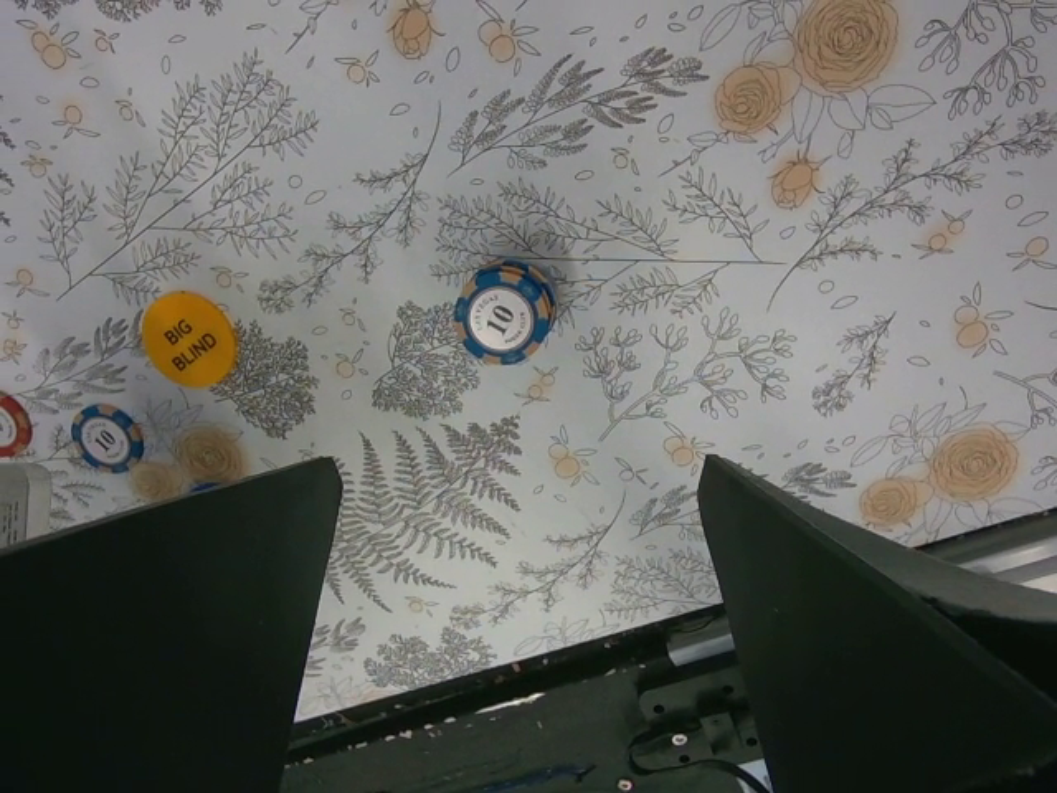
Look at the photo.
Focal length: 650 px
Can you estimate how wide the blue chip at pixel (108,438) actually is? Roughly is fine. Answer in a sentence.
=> The estimated width of the blue chip at pixel (108,438) is 4 centimetres.
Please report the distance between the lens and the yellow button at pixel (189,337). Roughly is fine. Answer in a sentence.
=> Along the camera's viewing axis, the yellow button at pixel (189,337) is 32 centimetres out.
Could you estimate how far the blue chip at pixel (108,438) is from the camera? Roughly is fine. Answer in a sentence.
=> From the viewpoint of this photo, the blue chip at pixel (108,438) is 35 centimetres away.
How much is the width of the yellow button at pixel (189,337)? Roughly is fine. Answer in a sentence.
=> The yellow button at pixel (189,337) has a width of 5 centimetres.
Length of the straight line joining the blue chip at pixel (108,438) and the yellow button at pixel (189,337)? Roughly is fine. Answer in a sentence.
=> The vector from the blue chip at pixel (108,438) to the yellow button at pixel (189,337) has a length of 8 centimetres.
